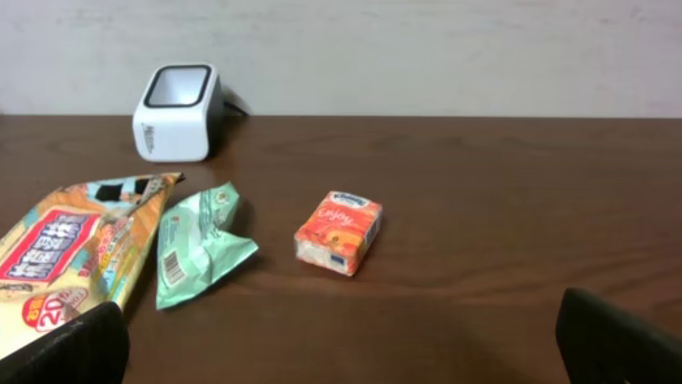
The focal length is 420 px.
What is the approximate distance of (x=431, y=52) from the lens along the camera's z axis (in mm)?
553

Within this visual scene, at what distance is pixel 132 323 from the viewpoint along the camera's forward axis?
302mm

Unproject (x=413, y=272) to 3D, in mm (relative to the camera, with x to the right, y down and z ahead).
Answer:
(57, 64, 339)

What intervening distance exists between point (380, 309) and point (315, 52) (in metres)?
0.379

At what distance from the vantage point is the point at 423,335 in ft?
0.949

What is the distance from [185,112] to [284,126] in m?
0.147

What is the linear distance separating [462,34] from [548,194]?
0.782 feet

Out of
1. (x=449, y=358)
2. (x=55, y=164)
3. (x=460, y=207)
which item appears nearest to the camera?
(x=449, y=358)

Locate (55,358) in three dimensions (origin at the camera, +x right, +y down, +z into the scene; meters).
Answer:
(-0.049, 0.028, 0.071)

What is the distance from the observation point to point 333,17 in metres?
0.538

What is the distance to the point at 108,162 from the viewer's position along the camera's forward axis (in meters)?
0.510

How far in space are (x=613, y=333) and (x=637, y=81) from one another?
24.06 inches

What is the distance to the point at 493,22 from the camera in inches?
20.76

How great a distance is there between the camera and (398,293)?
322 millimetres

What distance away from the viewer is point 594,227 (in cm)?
38.2

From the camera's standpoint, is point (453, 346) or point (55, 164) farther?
point (55, 164)

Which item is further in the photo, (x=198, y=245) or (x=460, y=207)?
(x=460, y=207)

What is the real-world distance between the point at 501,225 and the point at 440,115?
25.5 centimetres

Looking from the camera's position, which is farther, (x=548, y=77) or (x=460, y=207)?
(x=548, y=77)

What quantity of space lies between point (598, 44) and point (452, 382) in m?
0.483

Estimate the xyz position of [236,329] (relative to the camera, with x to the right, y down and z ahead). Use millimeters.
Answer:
(-73, 96, 295)

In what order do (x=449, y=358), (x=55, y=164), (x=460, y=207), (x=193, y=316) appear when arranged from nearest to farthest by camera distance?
(x=449, y=358) < (x=193, y=316) < (x=460, y=207) < (x=55, y=164)

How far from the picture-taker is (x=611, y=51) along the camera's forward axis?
0.536 m
